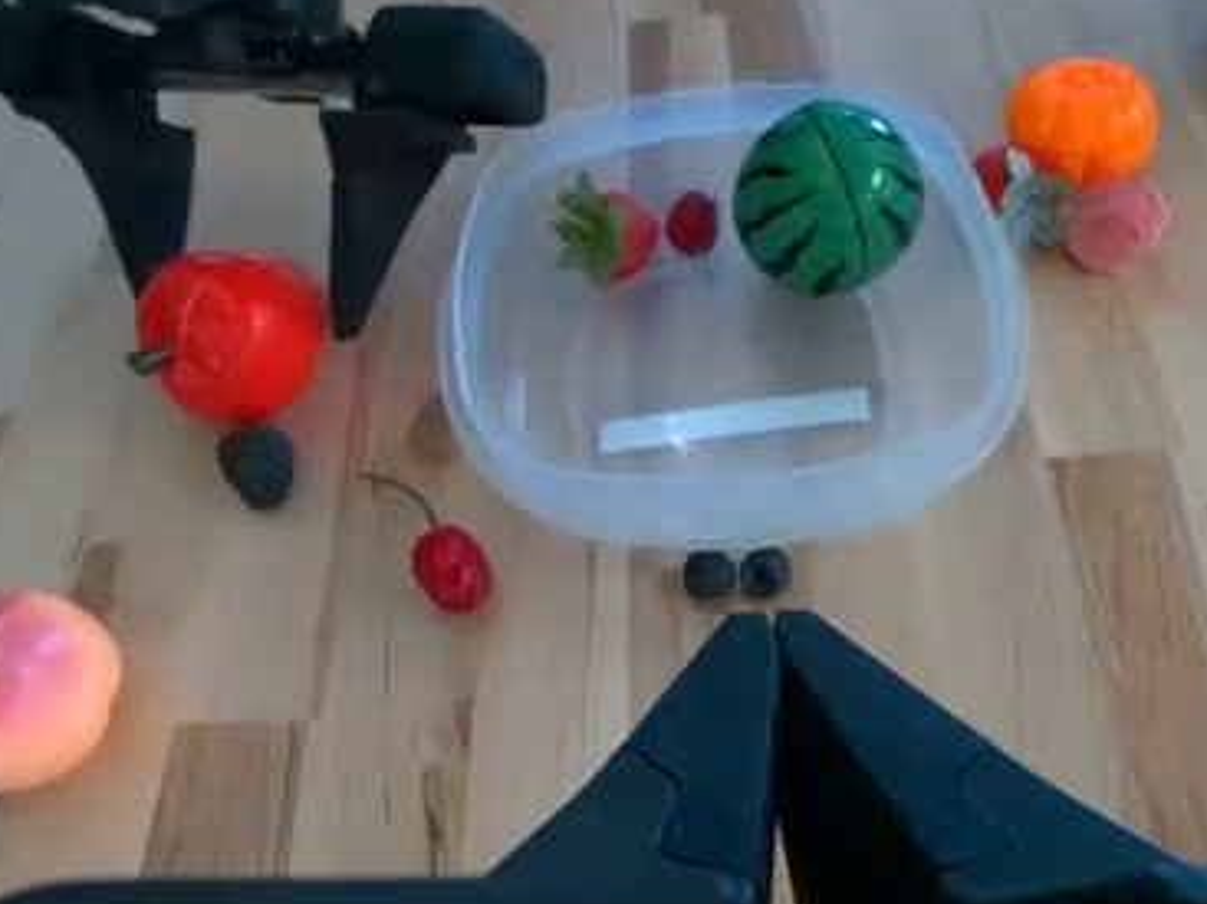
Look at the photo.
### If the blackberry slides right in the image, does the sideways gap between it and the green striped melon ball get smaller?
yes

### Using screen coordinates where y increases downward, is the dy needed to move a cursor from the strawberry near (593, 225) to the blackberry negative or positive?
positive

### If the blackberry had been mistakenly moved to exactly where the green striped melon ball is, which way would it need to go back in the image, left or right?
left

